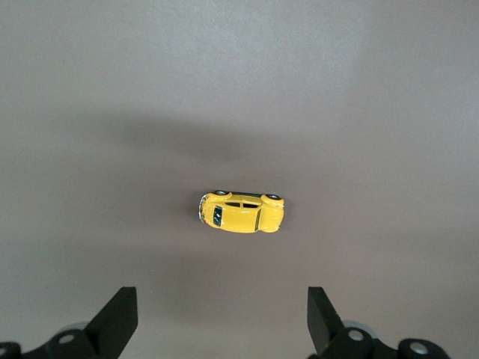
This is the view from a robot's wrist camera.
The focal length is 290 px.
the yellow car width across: 5 cm
